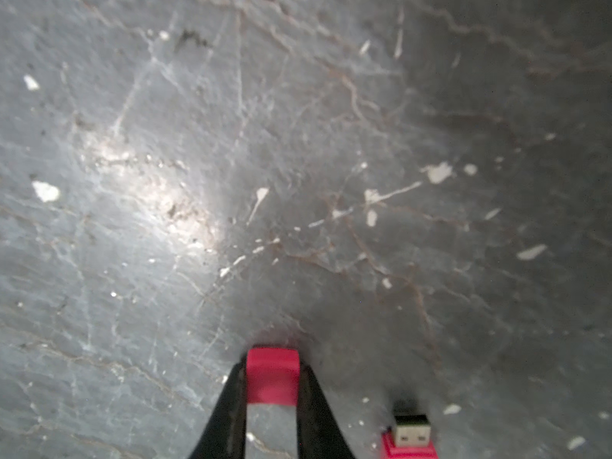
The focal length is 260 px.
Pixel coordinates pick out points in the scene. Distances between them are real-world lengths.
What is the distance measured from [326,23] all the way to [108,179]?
70 millimetres

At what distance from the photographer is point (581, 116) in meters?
0.073

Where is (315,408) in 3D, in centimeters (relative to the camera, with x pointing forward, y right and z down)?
(7.6, 0.2, 4.8)

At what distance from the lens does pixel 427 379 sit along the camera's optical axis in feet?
0.333

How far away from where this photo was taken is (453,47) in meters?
0.065

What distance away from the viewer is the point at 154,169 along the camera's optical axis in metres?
0.069

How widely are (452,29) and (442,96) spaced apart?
13mm

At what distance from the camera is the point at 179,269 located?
80 mm

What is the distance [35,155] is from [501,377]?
0.550 ft

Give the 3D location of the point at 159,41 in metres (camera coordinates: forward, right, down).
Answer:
(0.059, -0.036, -0.043)

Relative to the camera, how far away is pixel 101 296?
0.082 m

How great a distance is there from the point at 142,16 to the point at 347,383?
123 millimetres

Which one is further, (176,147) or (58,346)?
(58,346)

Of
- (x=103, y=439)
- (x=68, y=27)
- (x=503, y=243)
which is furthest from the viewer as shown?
(x=103, y=439)

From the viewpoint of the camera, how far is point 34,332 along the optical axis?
86 mm

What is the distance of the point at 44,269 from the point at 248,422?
0.095 meters

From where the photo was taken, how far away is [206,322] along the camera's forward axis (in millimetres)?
88

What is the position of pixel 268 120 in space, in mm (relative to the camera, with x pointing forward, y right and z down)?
(67, -10, -27)

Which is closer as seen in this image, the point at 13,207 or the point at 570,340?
the point at 13,207

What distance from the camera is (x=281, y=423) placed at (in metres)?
0.107

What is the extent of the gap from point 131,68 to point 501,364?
0.145m

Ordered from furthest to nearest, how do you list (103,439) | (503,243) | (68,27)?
(103,439), (503,243), (68,27)

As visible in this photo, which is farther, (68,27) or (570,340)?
(570,340)
